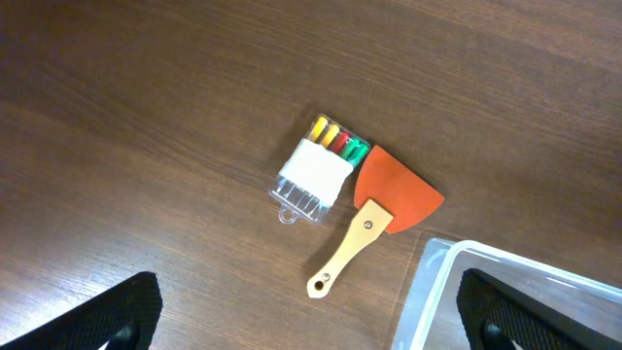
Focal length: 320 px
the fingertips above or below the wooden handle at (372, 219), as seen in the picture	below
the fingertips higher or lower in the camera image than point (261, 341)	higher
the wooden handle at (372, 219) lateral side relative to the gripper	right
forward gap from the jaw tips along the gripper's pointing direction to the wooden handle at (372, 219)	22.8 cm
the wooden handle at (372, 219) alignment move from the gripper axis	6.9 cm right, then 12.8 cm down
